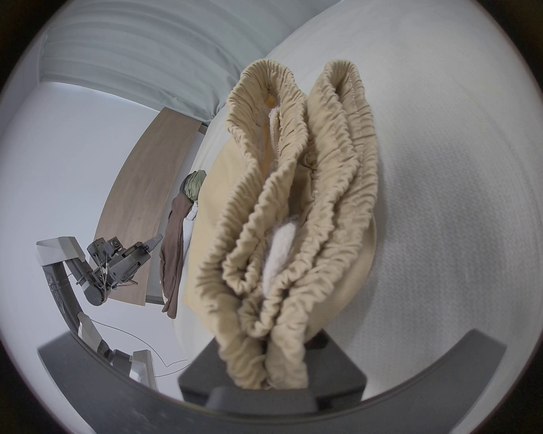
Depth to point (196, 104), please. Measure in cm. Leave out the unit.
97.2
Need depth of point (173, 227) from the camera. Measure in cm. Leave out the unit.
43.4
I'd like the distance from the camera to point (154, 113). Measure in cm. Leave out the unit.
91.2
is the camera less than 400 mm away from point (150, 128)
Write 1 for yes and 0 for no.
0
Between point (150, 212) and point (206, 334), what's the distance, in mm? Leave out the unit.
916
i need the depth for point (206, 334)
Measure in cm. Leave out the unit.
17.1
